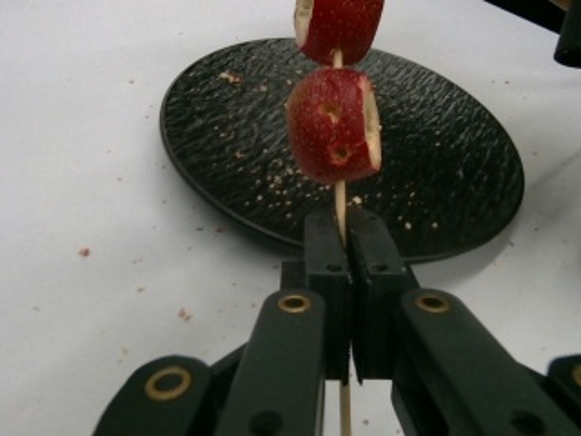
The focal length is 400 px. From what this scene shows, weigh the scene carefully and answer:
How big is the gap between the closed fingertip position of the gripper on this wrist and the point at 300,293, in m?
0.042

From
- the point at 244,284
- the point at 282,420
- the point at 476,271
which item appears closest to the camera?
the point at 282,420

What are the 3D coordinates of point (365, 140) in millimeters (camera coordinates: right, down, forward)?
(16, -16, 81)

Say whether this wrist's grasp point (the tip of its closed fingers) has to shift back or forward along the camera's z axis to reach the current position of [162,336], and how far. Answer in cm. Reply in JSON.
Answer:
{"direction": "forward", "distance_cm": 3.9}

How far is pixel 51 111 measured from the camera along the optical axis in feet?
0.775

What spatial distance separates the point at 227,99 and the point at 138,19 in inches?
6.29

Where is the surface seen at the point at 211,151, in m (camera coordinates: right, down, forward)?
(-0.041, -0.034, 0.205)

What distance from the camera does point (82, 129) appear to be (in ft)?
0.751

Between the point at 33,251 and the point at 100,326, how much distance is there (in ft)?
0.163

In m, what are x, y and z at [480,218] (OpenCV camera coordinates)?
(0.094, 0.000, 0.191)

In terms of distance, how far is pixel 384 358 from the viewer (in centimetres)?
7.5

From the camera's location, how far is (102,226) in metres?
0.184

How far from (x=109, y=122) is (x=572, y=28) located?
0.237 meters

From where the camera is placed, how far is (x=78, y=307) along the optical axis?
6.14 inches

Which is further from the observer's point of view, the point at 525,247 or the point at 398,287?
the point at 525,247

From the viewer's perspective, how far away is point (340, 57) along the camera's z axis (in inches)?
3.74

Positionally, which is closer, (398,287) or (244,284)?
(398,287)

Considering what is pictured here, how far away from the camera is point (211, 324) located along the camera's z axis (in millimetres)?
158

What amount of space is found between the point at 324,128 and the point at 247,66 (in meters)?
0.210

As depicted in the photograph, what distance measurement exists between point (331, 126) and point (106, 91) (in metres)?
0.228

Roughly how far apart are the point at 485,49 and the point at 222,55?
0.281m

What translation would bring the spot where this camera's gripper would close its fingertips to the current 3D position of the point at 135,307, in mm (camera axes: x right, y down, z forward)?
(-74, 28, 46)

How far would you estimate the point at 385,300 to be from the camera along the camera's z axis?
2.90 inches

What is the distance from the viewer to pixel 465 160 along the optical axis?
233 mm

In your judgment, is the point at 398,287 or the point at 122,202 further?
the point at 122,202

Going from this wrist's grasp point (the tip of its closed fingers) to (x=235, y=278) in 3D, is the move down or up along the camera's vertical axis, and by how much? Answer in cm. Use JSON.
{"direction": "down", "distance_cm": 1.9}

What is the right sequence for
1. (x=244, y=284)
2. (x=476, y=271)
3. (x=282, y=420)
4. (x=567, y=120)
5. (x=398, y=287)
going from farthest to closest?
(x=567, y=120), (x=476, y=271), (x=244, y=284), (x=398, y=287), (x=282, y=420)
